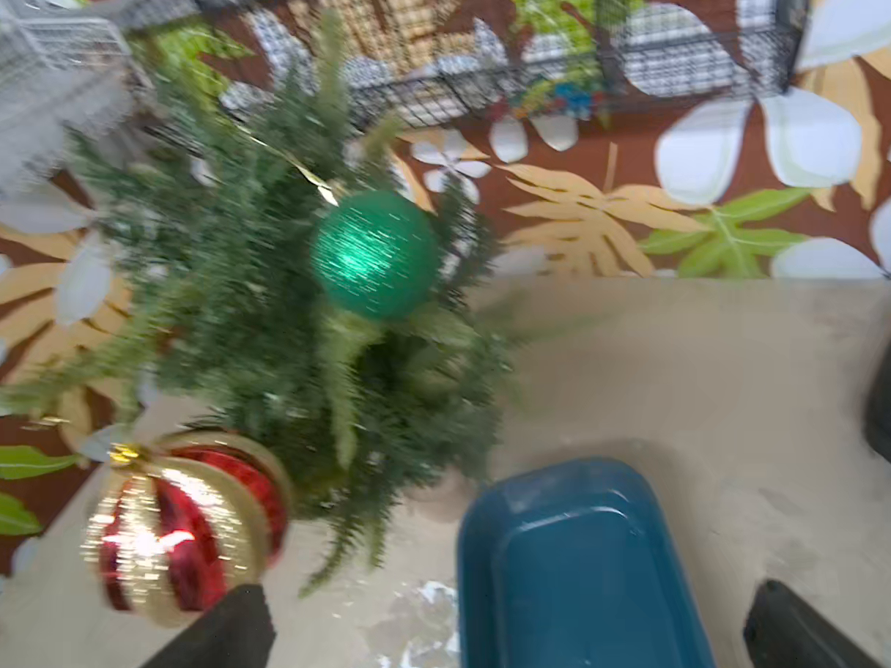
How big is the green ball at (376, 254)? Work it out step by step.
Physical span ≈ 5.5 cm
Endpoints: (320, 226), (434, 283)
Span in the image = sqrt((434 - 320)^2 + (283 - 226)^2) = 127 px
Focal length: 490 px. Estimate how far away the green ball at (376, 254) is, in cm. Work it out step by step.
Distance from the camera = focal length * physical span / span in the image = 490 * 5.5 / 127 = 21.2 cm
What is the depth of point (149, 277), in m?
0.276
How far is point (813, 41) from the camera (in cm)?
42.1
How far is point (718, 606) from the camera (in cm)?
38.4
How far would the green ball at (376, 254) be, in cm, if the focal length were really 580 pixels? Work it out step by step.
Distance from the camera = focal length * physical span / span in the image = 580 * 5.5 / 127 = 25.1 cm
